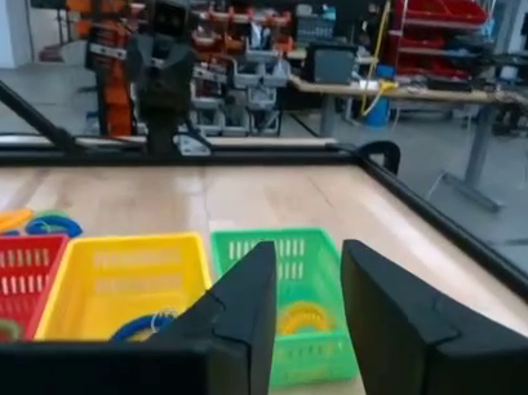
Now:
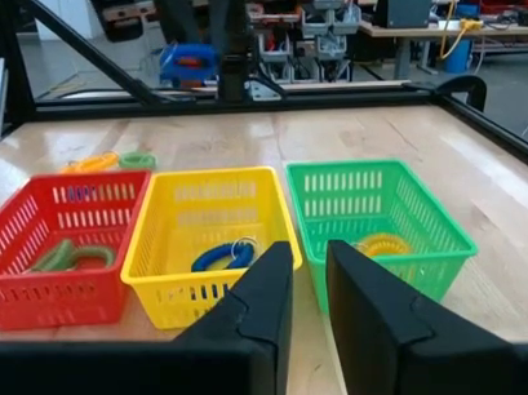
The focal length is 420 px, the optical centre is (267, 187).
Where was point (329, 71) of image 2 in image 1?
[259, 121]
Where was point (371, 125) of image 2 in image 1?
[296, 185]
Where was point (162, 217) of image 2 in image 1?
[77, 286]
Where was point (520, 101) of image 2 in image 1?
[431, 155]
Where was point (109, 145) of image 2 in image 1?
[23, 198]
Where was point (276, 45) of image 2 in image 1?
[208, 92]
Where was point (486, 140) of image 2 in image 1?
[399, 203]
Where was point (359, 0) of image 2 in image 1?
[288, 54]
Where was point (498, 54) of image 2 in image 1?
[412, 112]
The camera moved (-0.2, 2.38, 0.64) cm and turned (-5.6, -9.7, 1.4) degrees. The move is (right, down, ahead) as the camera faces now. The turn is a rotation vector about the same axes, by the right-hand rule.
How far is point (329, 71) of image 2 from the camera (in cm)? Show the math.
Same point in image 1: (259, 121)
Lens distortion: small
Without the rotation = (259, 121) rotated by (5.6, 9.7, -1.4) degrees = (329, 76)
Parallax in y = 76 - 71 = 5 px, too small to triangulate
Estimated depth ≈ 225.1 cm
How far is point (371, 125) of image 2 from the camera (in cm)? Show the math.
Same point in image 1: (296, 185)
Lens distortion: small
Without the rotation = (296, 185) rotated by (5.6, 9.7, -1.4) degrees = (369, 141)
Parallax in y = 141 - 125 = 16 px
Pixels from centre = 141 - 187 = -46 px
Depth = (focal length × move down - pixels from centre × move ahead) / parallax = (420 × 2.38 - (-46) × 0.64) / 16 = (999.6 - (-29.44)) / 16 = 1029.04 / 16 = 64.3 cm
